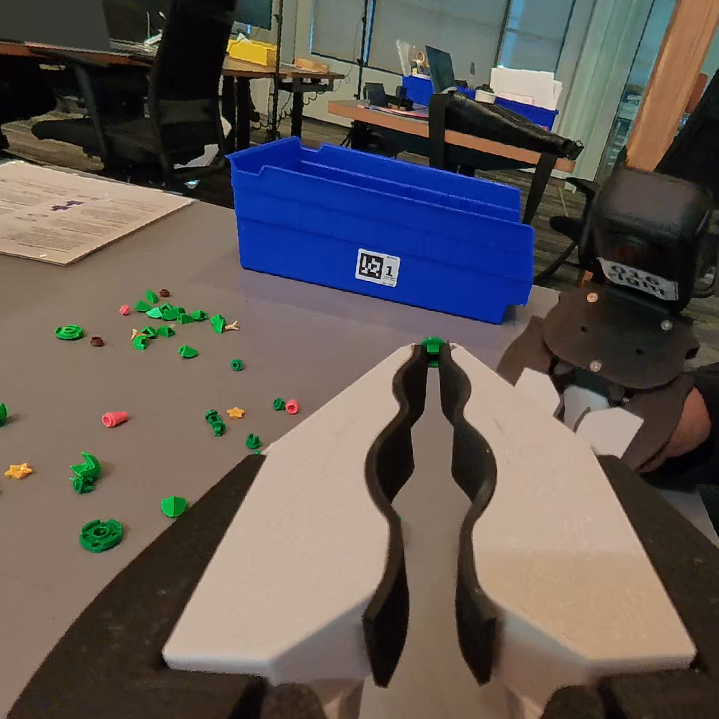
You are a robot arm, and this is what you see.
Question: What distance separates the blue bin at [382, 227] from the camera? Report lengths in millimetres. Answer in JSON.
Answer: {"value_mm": 519}

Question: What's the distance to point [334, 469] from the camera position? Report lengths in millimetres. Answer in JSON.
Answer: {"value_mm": 93}

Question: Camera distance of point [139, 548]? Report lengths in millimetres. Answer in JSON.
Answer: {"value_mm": 252}

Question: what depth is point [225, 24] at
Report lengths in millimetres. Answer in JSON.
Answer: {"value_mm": 2284}

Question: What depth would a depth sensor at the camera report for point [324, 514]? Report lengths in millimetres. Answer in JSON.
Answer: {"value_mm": 84}

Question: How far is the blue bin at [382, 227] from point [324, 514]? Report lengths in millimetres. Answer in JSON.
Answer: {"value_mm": 459}

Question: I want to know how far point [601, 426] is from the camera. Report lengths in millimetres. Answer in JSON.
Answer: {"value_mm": 245}

